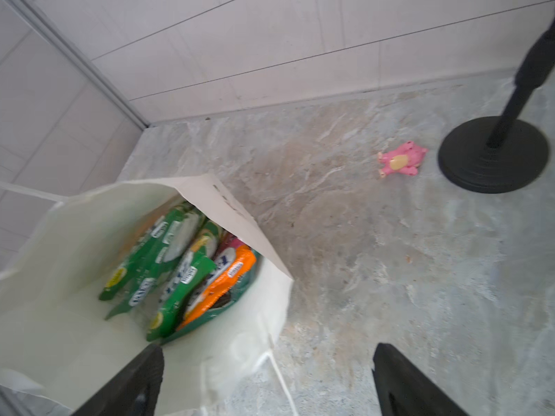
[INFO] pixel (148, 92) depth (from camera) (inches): 25.3
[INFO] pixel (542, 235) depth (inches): 11.0
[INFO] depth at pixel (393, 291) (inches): 12.0
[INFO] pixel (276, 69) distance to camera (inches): 20.0
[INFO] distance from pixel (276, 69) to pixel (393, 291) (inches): 17.7
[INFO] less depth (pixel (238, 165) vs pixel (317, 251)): pixel (317, 251)
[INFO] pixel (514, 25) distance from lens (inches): 14.9
